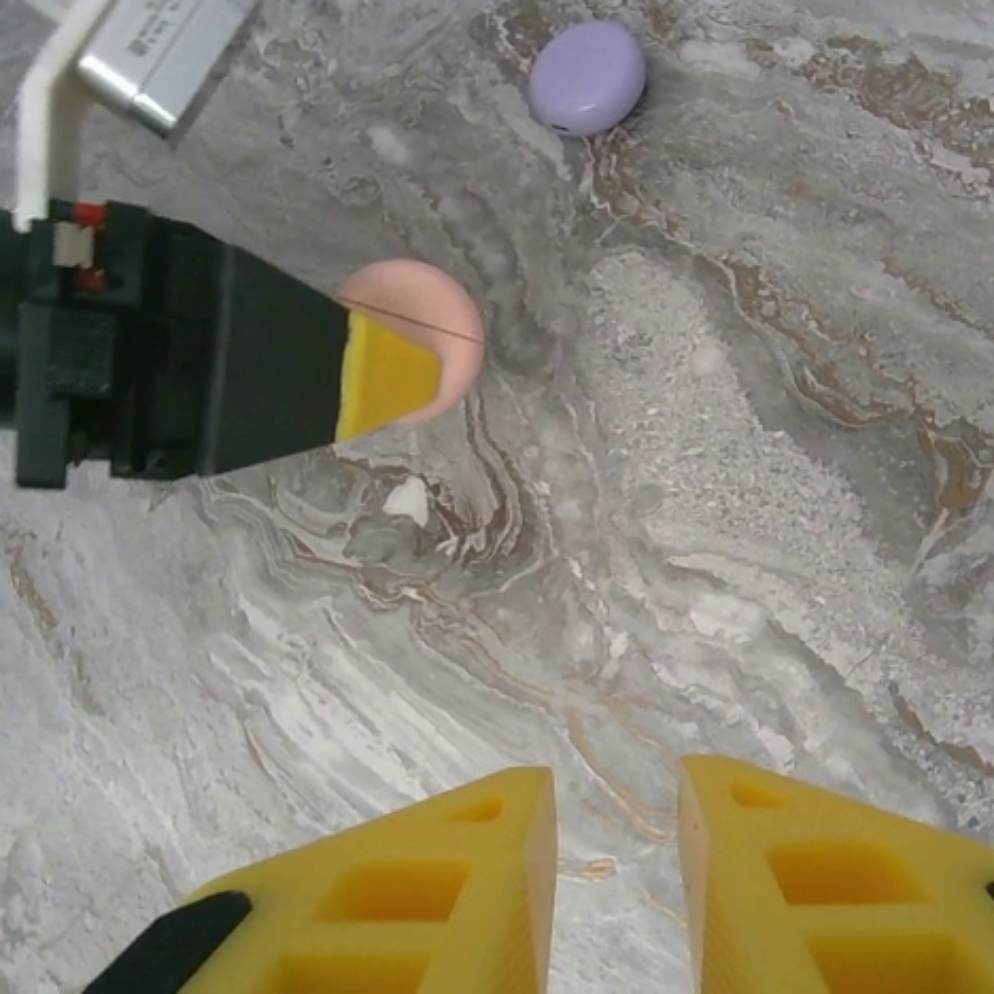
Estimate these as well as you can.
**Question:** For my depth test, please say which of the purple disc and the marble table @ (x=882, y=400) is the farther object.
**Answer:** The purple disc.

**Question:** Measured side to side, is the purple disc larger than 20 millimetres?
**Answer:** Yes.

